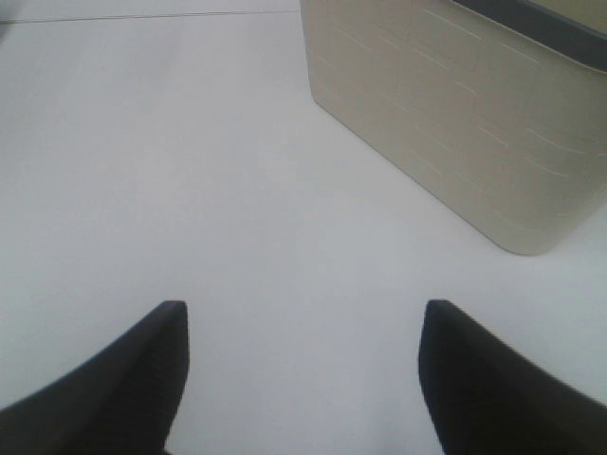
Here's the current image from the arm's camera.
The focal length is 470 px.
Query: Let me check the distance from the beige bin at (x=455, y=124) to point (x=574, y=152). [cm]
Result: About 9.2 centimeters.
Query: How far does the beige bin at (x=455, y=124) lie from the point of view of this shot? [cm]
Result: Close to 36.7 centimeters.
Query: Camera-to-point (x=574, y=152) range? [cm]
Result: That's 29.5 centimeters.
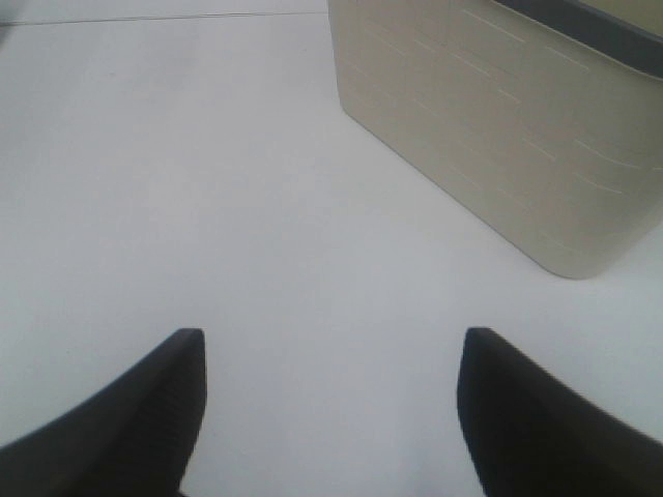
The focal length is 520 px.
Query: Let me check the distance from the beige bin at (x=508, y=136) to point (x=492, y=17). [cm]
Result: About 8.3 centimeters.
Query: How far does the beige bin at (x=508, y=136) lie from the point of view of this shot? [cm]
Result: Close to 35.9 centimeters.
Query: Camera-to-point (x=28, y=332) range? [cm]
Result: That's 40.6 centimeters.
